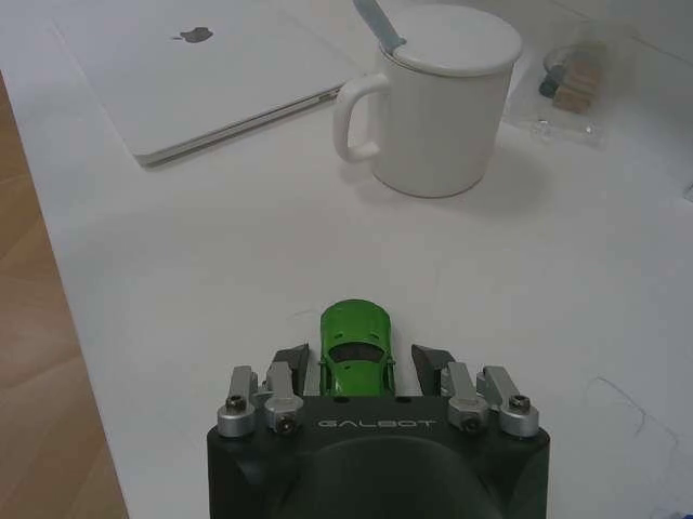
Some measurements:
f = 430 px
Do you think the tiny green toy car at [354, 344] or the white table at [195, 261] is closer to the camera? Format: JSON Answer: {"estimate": "tiny green toy car"}
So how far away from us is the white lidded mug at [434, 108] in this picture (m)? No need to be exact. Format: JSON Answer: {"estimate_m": 0.25}
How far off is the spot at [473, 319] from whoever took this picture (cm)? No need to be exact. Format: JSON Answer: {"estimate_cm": 25}
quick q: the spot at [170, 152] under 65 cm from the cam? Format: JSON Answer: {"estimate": true}
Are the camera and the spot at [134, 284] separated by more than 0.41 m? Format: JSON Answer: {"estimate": false}
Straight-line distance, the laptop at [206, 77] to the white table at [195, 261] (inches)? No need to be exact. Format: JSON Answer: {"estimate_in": 8}
